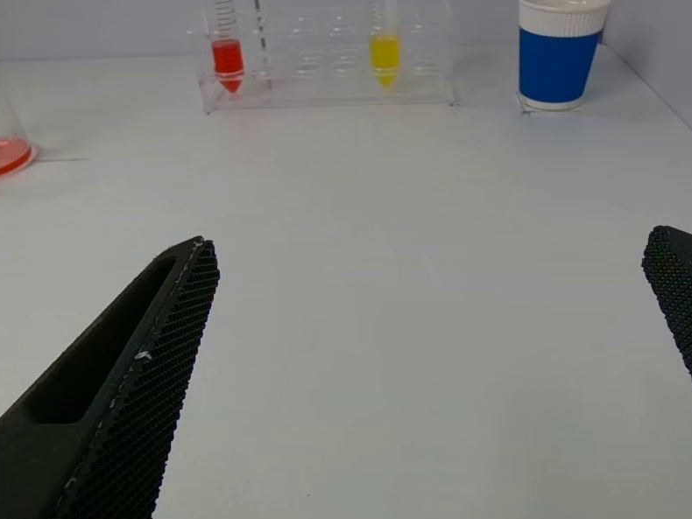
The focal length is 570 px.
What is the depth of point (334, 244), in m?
0.37
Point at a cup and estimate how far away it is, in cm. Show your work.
Pixel: (563, 10)
Endpoints: (519, 47), (596, 47)
Size in pixels = 596 - 519 = 77 px
True size ~ 6.3 cm
Distance = focal length * true size / size in pixels = 570 * 6.3 / 77 = 46.6 cm
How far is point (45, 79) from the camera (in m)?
0.63
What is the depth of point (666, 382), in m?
0.27
